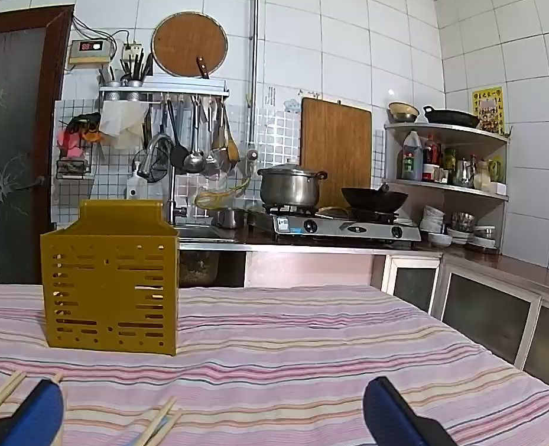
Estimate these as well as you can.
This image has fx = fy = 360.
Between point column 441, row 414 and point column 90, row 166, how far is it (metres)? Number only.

1.65

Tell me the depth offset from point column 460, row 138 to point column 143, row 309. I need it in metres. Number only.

-1.50

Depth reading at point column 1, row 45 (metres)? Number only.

1.31

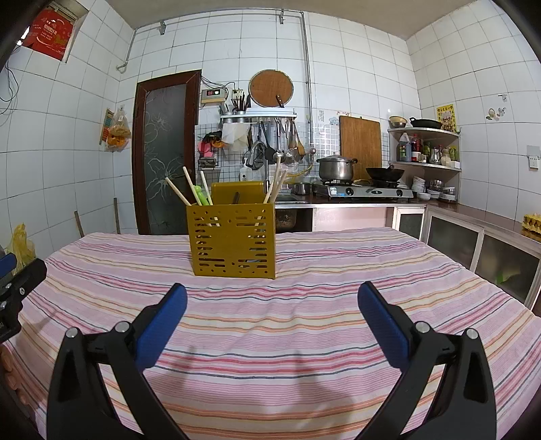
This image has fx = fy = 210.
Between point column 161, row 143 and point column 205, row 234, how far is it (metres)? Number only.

1.61

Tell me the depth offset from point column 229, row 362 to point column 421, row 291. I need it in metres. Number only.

0.08

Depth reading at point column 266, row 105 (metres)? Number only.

1.51

